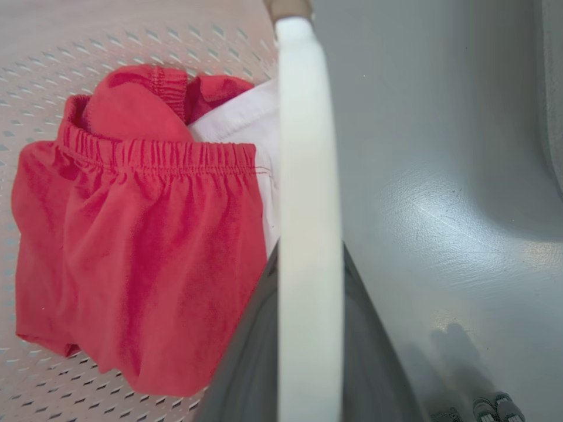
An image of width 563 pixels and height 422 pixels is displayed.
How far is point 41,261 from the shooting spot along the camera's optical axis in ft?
0.61

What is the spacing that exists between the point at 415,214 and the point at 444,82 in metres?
0.15

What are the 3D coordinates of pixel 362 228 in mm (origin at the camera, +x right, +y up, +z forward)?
(99, -21, 345)

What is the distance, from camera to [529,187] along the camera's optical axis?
0.28 metres

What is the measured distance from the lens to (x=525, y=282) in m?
0.29

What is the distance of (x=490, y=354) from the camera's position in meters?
0.30

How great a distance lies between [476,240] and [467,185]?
0.06 meters

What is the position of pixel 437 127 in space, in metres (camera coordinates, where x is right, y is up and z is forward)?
(0.179, 0.096, 0.315)

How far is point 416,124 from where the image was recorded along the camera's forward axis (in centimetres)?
32.3

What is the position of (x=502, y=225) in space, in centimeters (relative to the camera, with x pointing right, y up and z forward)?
(24.2, -1.6, 29.7)

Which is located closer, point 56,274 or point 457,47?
point 56,274

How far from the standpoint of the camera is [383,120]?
33.4cm

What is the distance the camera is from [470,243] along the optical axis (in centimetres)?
31.0

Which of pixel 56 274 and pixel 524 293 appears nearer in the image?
pixel 56 274

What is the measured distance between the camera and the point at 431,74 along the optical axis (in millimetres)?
317

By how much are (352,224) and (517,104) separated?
0.22 meters

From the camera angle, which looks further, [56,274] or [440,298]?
[440,298]

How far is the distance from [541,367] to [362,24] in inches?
17.30

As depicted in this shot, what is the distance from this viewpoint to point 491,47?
29.5 cm

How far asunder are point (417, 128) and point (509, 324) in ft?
0.80

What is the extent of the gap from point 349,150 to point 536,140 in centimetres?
19.7
